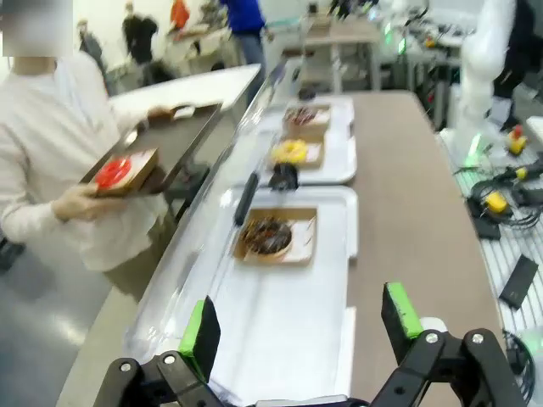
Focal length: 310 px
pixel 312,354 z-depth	40.1 cm
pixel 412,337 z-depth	10.0 cm
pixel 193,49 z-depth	378.1 cm
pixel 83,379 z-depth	120.7 cm
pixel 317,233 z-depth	56.9 cm
